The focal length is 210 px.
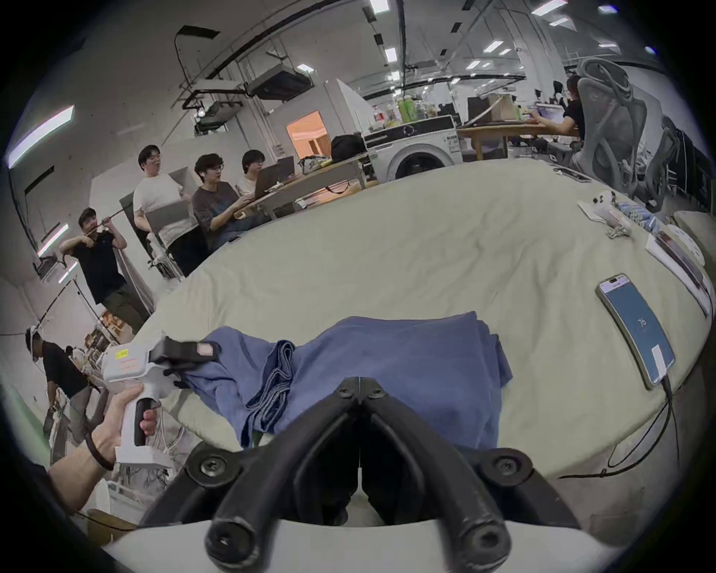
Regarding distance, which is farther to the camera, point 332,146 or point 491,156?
point 491,156

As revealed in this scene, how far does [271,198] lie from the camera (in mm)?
1283

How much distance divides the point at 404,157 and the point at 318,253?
3.512 feet

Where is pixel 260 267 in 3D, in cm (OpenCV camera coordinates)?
(-28.7, -5.8, 58.5)

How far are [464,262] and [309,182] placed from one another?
1.224m

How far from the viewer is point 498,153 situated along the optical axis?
1515mm

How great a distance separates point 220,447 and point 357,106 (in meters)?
7.562

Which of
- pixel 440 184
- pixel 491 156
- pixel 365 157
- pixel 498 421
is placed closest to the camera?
pixel 498 421

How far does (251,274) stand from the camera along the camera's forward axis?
1.852 ft

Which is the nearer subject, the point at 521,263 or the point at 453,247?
the point at 521,263

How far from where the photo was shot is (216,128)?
13.118ft

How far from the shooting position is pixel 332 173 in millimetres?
1188

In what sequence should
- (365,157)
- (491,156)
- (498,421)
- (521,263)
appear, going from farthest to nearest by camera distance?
(491,156) → (365,157) → (521,263) → (498,421)

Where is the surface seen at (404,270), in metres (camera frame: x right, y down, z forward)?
(0.073, -0.025, 0.327)

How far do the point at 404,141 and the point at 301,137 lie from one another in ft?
18.575

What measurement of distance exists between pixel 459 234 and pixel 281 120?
6.900 meters

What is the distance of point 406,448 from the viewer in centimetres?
6.2

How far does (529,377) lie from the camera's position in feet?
0.446

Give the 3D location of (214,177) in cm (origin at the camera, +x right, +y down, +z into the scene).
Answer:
(-117.0, -89.3, 133.1)

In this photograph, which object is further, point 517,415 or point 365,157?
point 365,157

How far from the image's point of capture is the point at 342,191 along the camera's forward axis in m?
1.720

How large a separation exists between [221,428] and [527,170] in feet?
3.573

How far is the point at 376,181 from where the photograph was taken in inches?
52.31
